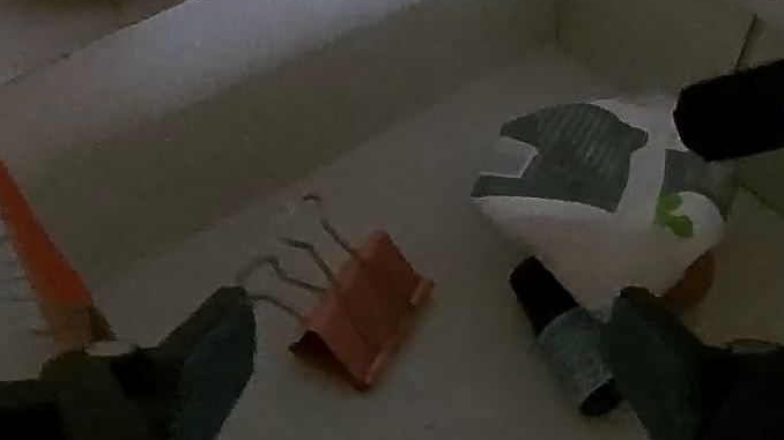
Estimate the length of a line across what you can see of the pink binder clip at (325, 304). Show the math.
Actual size ≈ 5.5 cm
Opposite edges: (291, 347), (385, 233)
Apparent size = √((385 - 291)² + (347 - 233)²) = 148 px
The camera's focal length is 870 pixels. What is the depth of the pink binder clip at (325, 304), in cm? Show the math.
Distance = focal length · actual size / apparent size = 870 · 5.5 / 148 = 32.3 cm
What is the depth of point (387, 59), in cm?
36.6
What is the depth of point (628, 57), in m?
0.409
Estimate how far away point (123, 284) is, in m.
0.319
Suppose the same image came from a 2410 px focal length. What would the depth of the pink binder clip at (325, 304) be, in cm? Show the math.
Distance = focal length · actual size / apparent size = 2410 · 5.5 / 148 = 89.6 cm
